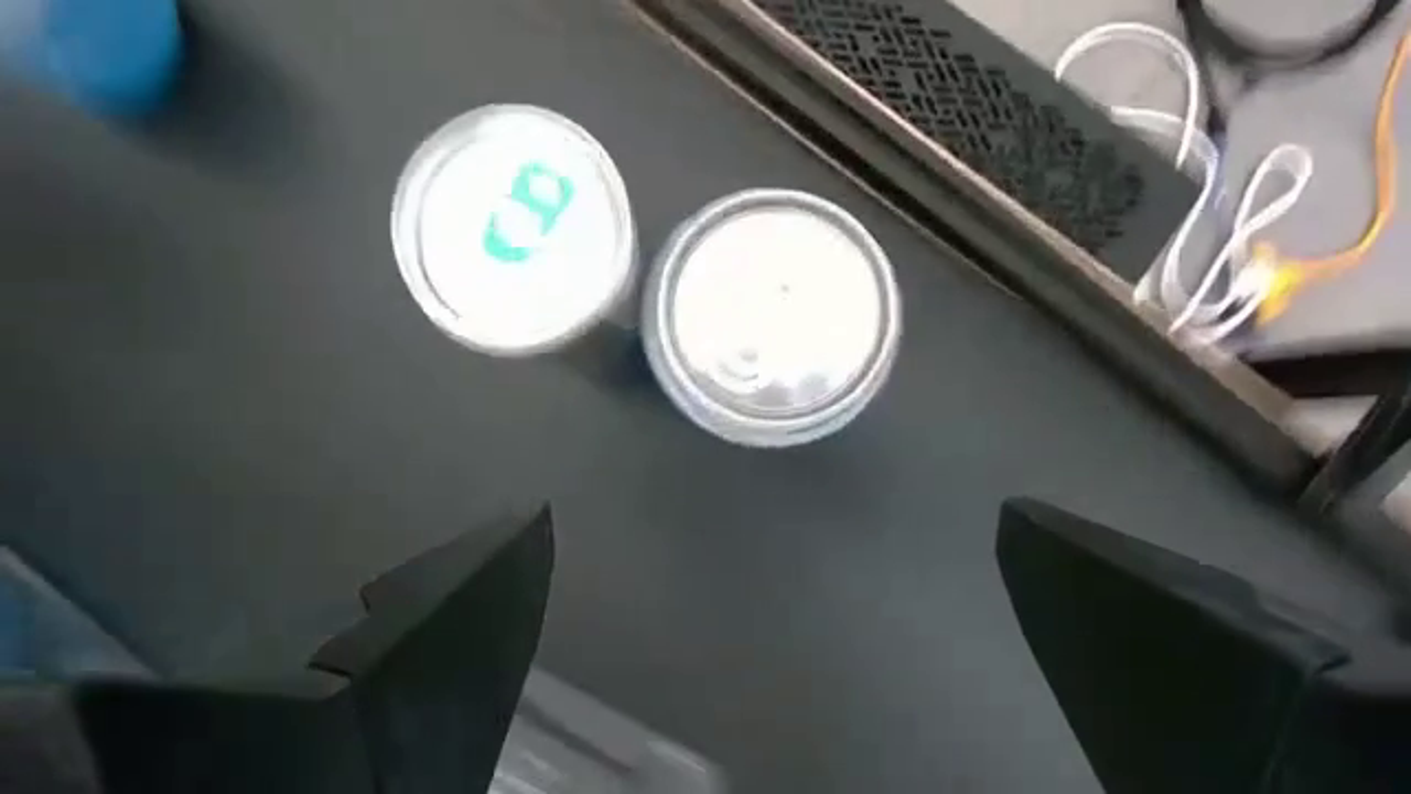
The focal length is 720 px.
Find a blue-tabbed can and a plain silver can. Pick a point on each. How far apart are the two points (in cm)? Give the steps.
Blue-tabbed can: pixel (512, 232), depth ≈ 16.1 cm
Plain silver can: pixel (770, 316), depth ≈ 16.9 cm
Offset across the image ≈ 6.2 cm
Depth offset = 16.9 - 16.1 = 0.8 cm
Total distance = √(offset across the image² + depth offset²) = √(6.2² + 0.8²) = 6.3 cm
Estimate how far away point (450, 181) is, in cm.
16.1
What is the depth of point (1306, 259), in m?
1.113
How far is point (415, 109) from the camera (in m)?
0.305
